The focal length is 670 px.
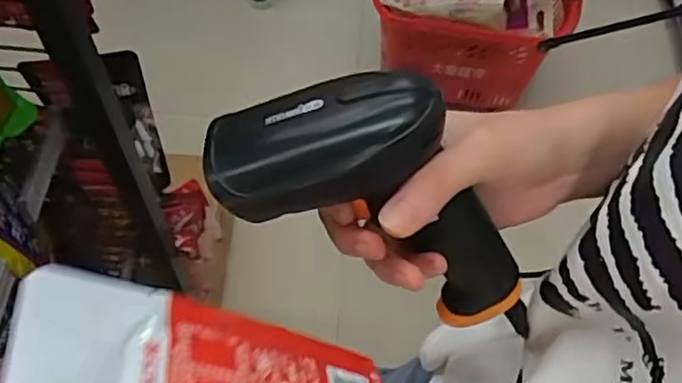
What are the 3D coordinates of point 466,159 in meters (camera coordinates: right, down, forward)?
(0.053, -0.014, 0.281)

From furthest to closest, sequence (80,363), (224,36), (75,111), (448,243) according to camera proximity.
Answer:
(224,36)
(75,111)
(448,243)
(80,363)

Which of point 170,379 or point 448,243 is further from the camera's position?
point 448,243

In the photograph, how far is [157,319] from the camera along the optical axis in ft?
0.819

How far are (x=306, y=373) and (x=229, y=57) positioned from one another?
1.895 metres

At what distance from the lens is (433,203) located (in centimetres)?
27.3

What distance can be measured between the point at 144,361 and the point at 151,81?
1968 mm

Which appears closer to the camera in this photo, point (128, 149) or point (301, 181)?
point (301, 181)

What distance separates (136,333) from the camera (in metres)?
0.241

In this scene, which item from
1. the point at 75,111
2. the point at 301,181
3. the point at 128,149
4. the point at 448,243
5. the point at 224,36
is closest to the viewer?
the point at 301,181

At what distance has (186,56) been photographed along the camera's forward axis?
80.83 inches

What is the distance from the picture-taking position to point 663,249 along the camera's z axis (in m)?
0.275

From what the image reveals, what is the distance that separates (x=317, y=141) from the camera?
272mm

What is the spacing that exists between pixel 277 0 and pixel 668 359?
1.818 meters

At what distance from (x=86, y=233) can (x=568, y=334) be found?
0.784m

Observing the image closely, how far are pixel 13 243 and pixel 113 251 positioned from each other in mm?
299

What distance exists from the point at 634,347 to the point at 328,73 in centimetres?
204.3

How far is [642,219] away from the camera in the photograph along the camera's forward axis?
280mm

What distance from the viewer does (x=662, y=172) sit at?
272 mm

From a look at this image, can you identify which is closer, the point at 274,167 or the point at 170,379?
the point at 170,379

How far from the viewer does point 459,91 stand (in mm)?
1679

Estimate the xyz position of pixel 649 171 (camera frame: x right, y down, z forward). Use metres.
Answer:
(0.130, -0.008, 0.282)

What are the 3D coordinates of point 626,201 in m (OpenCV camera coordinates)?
(0.124, 0.004, 0.291)
